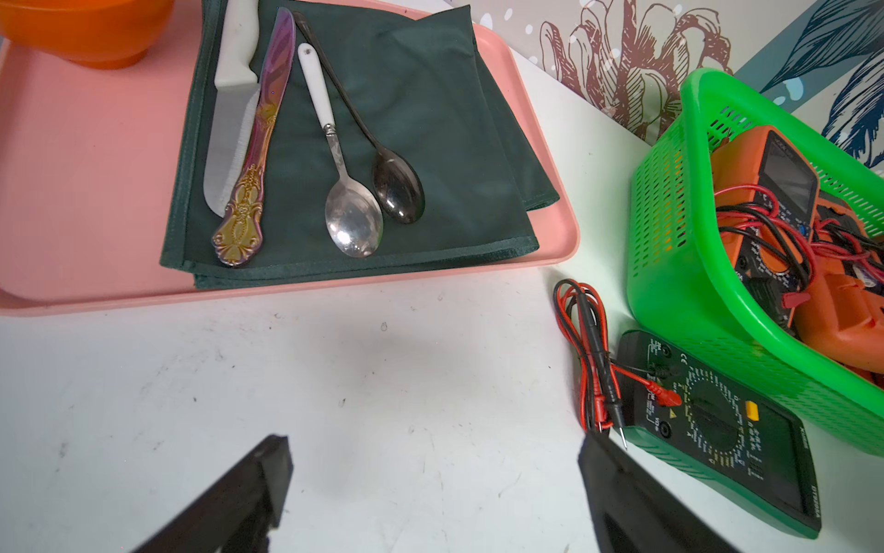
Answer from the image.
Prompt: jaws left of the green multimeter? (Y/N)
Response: Y

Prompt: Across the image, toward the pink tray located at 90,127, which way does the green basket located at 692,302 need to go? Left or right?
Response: left

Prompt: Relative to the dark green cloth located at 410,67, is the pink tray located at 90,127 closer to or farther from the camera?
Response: closer

